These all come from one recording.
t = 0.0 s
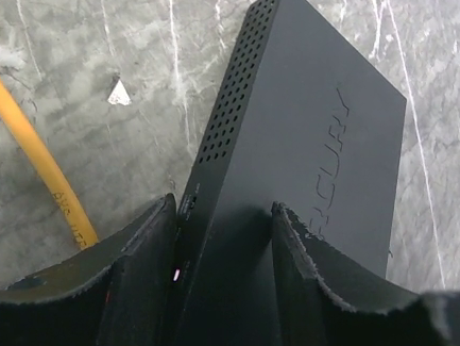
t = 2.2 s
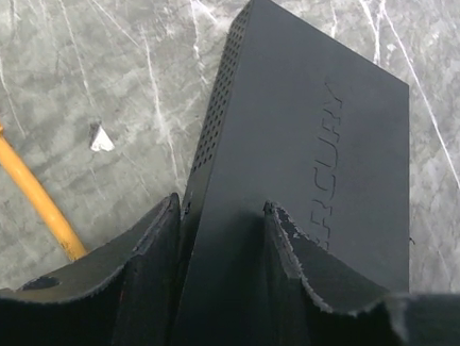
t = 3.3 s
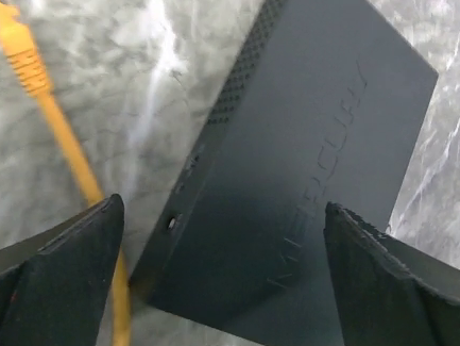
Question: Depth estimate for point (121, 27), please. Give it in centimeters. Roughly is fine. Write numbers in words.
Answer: Sixteen centimetres.

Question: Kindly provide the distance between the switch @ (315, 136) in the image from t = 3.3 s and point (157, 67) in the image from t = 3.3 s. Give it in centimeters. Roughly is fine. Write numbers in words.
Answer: Seven centimetres.

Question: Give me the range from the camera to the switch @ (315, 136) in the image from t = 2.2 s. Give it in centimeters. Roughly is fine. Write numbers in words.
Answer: Seventeen centimetres.

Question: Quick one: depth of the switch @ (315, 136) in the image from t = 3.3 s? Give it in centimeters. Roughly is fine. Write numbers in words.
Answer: Eighteen centimetres.

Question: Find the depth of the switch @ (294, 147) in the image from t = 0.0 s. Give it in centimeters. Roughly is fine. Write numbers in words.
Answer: Sixteen centimetres.

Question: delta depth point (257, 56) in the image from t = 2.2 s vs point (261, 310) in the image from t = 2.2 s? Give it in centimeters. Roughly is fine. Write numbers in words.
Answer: Three centimetres.

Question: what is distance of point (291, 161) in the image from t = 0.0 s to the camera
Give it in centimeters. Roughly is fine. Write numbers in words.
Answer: Sixteen centimetres.

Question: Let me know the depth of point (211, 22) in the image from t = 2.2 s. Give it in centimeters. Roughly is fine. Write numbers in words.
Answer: Twenty centimetres.

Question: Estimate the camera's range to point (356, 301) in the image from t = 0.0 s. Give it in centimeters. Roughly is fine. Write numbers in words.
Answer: Six centimetres.

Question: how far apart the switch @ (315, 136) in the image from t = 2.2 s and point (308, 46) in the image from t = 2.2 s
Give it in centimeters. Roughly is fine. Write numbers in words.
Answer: Five centimetres.

